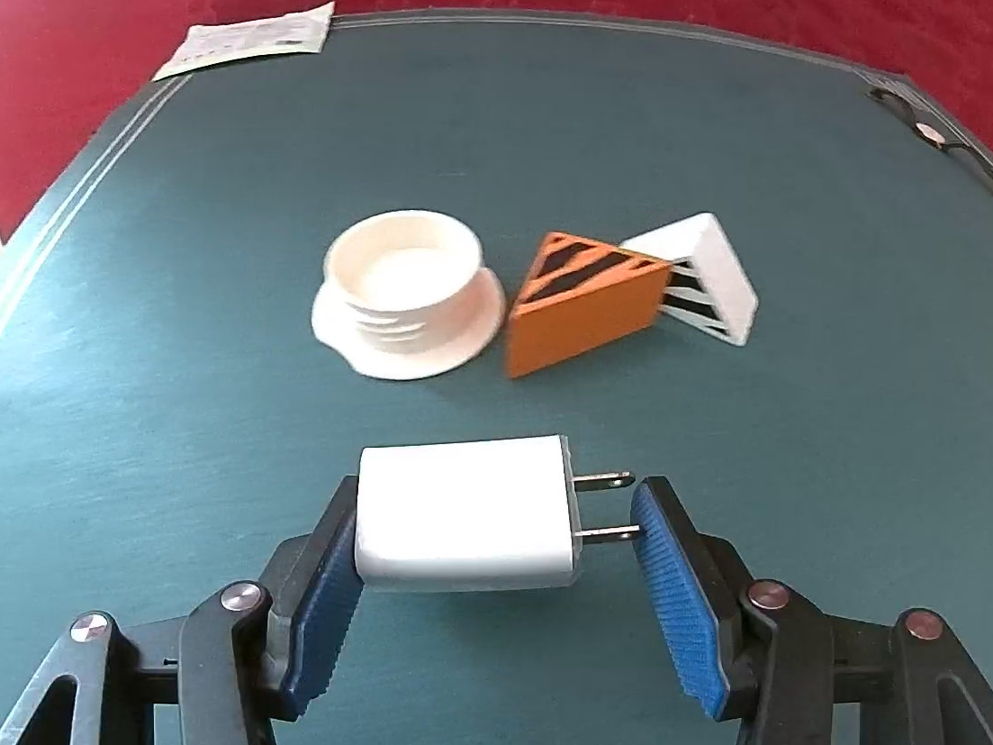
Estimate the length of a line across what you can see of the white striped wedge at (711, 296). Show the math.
Real size ≈ 5.1 cm
Edge pixels: (664, 226), (743, 345)
Size in the image = √((743 − 664)² + (345 − 226)²) = 143 px
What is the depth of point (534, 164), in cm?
25.8
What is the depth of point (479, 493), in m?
0.104
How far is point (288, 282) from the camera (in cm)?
19.7
